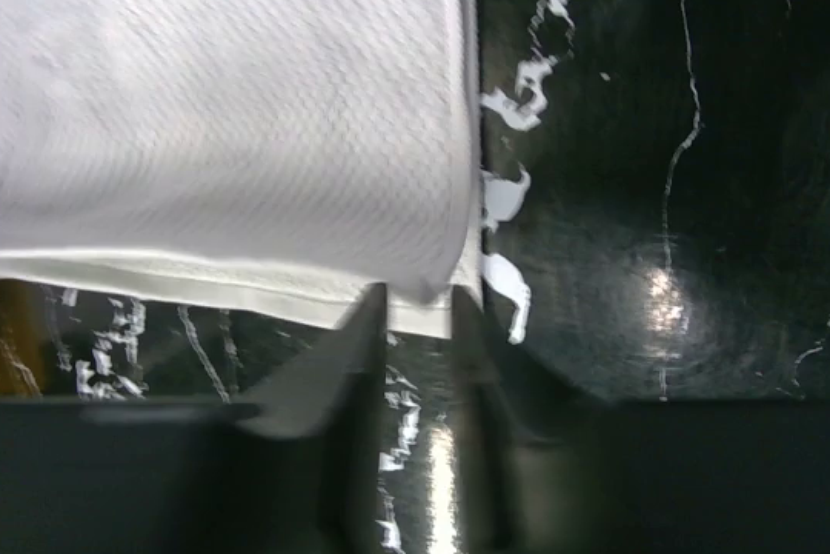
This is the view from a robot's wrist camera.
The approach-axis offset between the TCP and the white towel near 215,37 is 4 inches.
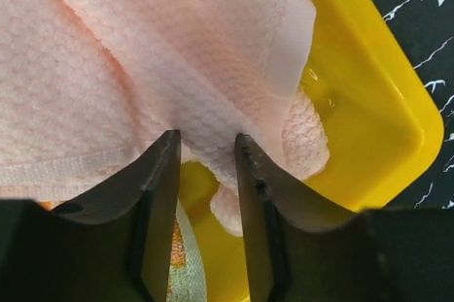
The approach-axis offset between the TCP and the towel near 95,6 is 1 inch.
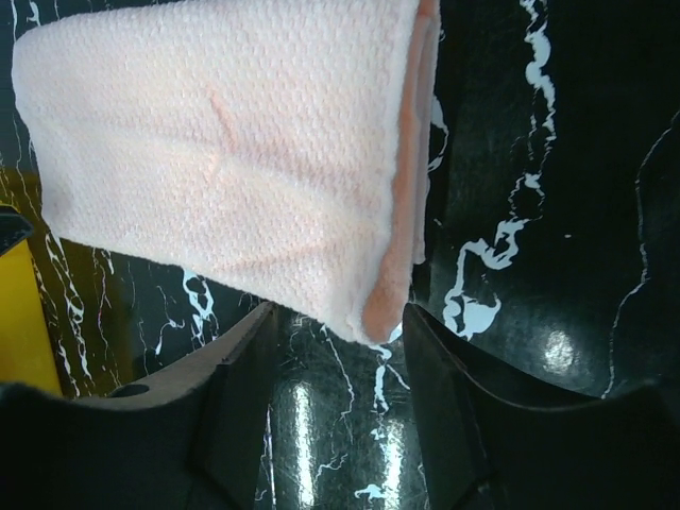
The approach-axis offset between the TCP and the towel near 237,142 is 3 inches.
